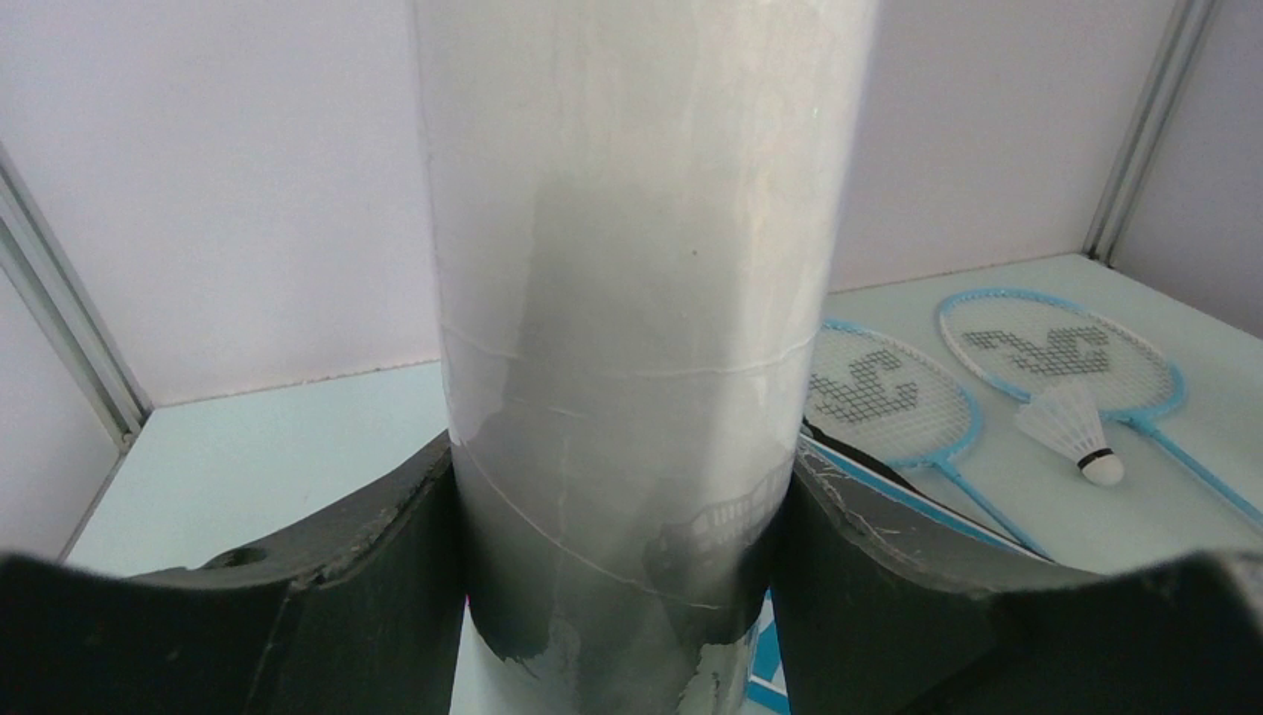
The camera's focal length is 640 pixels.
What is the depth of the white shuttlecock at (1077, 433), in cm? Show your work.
Physical span ≈ 4.9 cm
Opposite edges: (1062, 454), (1097, 406)
Span in the image = √((1097 − 1062)² + (454 − 406)²) = 59 px
Distance from the camera = focal length × physical span / span in the image = 640 × 4.9 / 59 = 53.2 cm
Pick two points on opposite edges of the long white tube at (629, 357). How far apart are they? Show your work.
Physical span ≈ 5.3 cm
Opposite edges: (444, 357), (807, 357)
Span in the image = 807 − 444 = 363 px
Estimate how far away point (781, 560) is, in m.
0.125
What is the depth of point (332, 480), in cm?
53.0
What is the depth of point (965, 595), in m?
0.058
